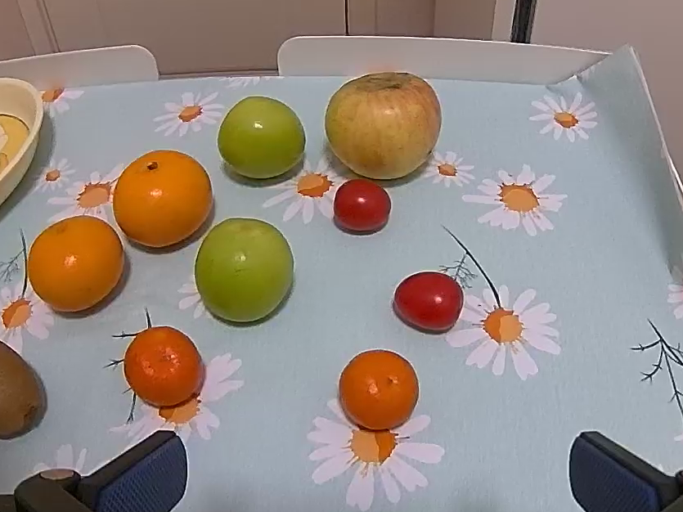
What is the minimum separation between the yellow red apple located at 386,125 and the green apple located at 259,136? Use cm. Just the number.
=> 1.9
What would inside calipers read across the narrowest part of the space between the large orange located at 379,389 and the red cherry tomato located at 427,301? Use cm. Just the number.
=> 3.4
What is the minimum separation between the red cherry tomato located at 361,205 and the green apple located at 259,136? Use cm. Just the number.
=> 4.3
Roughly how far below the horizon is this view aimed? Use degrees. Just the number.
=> 50
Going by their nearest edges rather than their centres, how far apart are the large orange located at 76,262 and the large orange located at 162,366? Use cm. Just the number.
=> 4.8
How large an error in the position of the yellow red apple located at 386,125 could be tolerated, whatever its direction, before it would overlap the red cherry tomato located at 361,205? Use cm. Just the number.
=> 1.2
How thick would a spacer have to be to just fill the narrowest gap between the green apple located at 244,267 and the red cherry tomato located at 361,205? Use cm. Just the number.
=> 5.3
